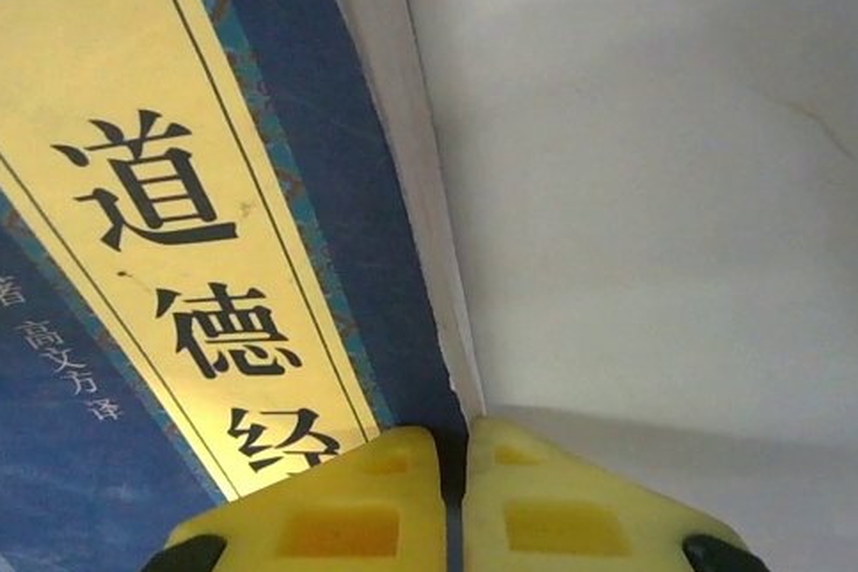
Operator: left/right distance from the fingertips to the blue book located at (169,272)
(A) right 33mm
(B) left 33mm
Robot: B
